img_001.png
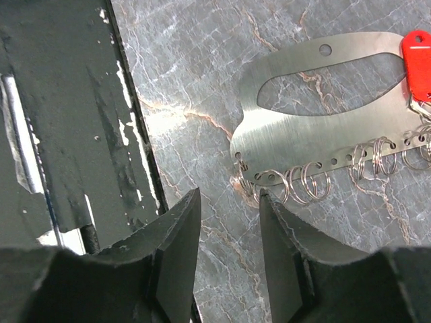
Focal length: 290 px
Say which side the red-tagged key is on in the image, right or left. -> right
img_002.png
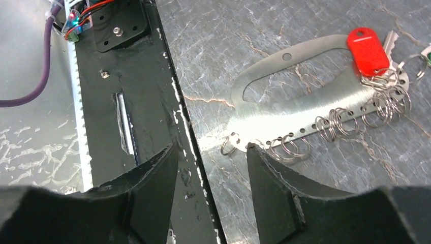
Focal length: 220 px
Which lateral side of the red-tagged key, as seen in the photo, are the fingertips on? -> left
